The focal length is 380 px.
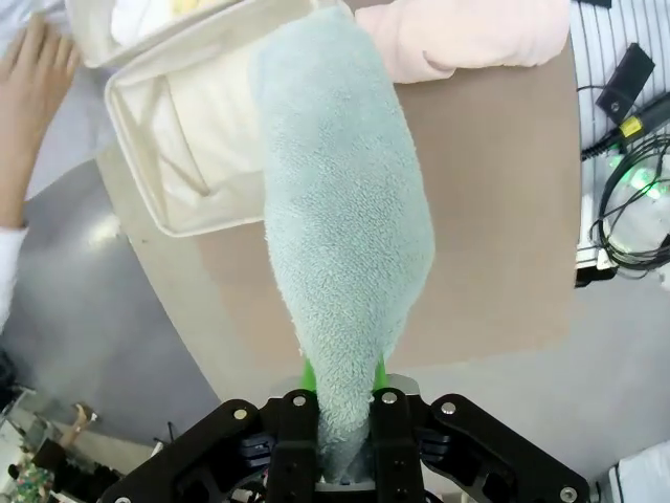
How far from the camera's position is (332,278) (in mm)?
127

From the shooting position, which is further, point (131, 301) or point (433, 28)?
point (131, 301)

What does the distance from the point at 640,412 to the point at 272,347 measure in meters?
2.901

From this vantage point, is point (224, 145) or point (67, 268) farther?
point (67, 268)

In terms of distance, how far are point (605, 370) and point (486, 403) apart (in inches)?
30.87

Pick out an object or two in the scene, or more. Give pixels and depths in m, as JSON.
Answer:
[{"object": "green towel", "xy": [345, 220], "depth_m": 0.133}]

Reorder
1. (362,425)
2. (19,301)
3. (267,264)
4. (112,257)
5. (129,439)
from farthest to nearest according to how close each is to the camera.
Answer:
1. (129,439)
2. (19,301)
3. (112,257)
4. (267,264)
5. (362,425)

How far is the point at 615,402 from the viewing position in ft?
6.343

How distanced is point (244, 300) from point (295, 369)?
0.585 ft

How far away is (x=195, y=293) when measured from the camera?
1884 mm

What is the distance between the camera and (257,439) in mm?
99

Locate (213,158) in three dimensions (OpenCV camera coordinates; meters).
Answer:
(-0.172, -0.138, 0.508)

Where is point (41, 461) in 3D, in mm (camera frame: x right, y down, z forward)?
(-2541, 1782, 2202)

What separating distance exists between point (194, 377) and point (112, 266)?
89.7 cm

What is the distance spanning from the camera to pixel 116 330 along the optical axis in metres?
2.197

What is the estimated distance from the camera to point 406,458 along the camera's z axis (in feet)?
0.272

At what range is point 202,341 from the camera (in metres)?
2.063

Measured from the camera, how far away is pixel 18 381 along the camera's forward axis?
10.502 feet
